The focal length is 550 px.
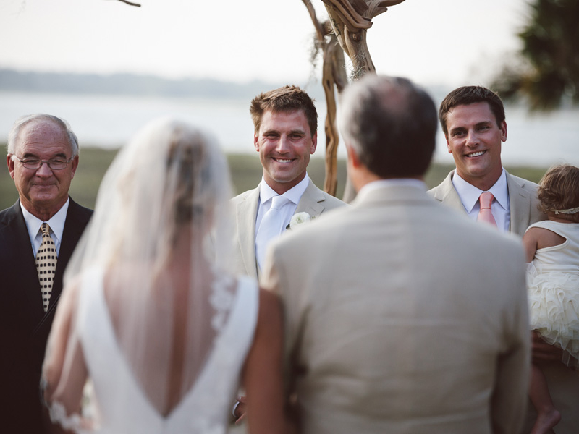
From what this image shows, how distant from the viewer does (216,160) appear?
185cm

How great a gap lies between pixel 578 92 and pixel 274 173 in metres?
12.8

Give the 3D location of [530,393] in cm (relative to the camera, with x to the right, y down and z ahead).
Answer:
(154, 113, 352)

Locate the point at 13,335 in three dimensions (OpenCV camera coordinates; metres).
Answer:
(-1.56, 0.67, 3.05)

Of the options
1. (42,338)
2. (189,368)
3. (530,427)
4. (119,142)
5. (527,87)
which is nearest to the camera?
(189,368)

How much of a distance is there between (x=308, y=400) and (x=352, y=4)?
266 centimetres

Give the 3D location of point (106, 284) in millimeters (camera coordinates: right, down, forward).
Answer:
(-580, 214, 1717)

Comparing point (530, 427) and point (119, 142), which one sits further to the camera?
point (119, 142)

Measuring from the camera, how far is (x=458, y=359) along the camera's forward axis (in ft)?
5.91

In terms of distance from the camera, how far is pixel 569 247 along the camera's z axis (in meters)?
3.58

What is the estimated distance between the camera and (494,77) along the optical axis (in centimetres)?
1378

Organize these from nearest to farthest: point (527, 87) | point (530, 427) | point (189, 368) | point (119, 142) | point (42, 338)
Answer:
point (189, 368), point (42, 338), point (530, 427), point (527, 87), point (119, 142)

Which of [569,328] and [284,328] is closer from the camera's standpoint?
[284,328]

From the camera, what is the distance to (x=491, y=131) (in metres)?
3.77

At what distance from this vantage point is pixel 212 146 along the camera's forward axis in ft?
6.07

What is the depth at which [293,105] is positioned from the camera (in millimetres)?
3796

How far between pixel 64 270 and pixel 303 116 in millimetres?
1902

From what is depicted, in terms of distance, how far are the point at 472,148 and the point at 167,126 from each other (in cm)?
258

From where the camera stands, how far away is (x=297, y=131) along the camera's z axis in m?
3.80

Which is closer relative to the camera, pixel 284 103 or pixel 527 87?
pixel 284 103

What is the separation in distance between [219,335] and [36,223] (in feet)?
7.73

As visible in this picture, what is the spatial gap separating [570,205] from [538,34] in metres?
12.2

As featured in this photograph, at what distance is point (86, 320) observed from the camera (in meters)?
1.68
